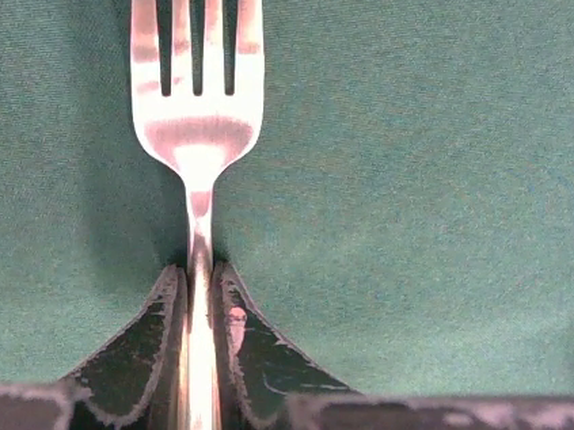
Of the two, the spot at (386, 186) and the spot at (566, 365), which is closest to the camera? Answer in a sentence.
The spot at (386, 186) is the nearer one.
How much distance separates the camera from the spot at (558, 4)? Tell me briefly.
12.4 centimetres from the camera.
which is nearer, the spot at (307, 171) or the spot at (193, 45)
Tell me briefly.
Looks like the spot at (193, 45).
